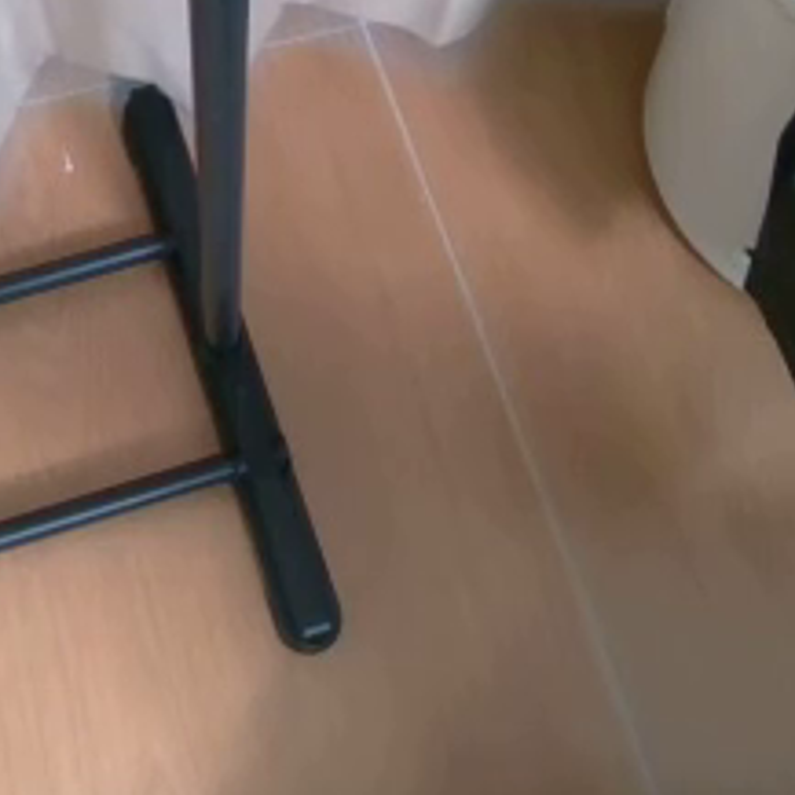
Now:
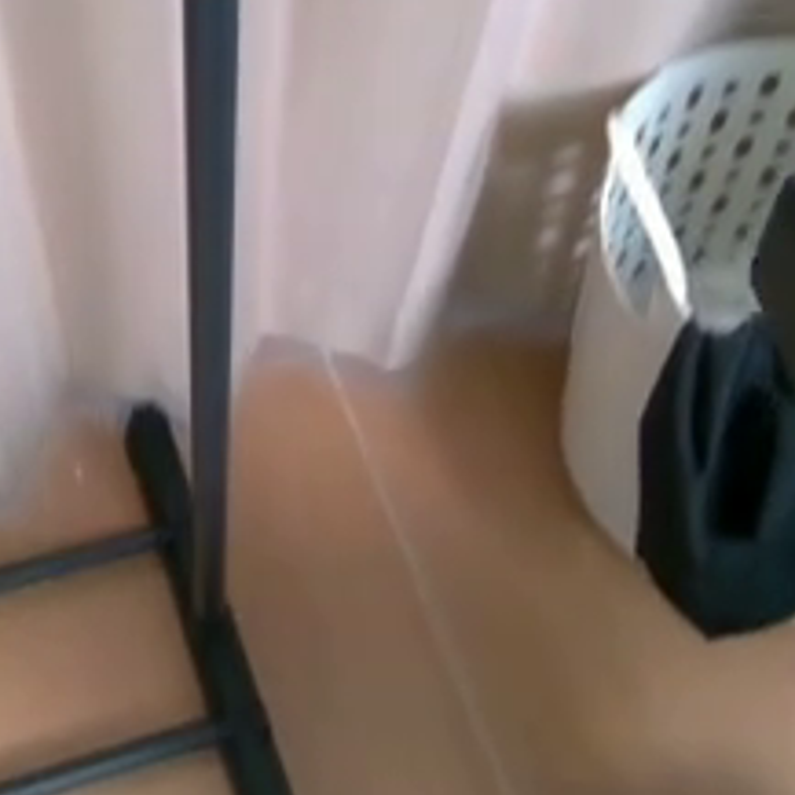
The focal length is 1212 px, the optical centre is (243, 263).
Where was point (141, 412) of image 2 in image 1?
[139, 94]
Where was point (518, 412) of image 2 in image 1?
[593, 97]
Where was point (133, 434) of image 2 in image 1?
[131, 121]
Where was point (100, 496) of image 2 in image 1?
[93, 190]
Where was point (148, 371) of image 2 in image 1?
[145, 52]
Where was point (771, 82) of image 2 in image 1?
out of view
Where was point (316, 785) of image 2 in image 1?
[344, 528]
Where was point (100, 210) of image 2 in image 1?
out of view
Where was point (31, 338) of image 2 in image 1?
out of view
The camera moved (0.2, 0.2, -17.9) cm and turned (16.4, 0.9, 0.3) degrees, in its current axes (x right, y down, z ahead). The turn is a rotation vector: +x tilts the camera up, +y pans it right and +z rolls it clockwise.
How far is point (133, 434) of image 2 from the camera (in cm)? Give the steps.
Same point in image 1: (131, 121)
Lens distortion: small
Without the rotation = (131, 121) rotated by (-16.4, -0.9, -0.3) degrees = (111, 471)
Parallax in y = 471 - 434 = 37 px
Pixels from centre = 471 - 263 = 208 px
Depth = (focal length × move down - pixels from centre × move ahead) / parallax = (1212 × 0.2 - 208 × (-17.9)) / 37 = (242.4 - (-3723.2)) / 37 = 3965.6 / 37 = 107.2 cm
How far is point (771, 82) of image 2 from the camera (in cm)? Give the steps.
Same point in image 1: out of view, so can't triangulate
Depth ≈ 96.3 cm
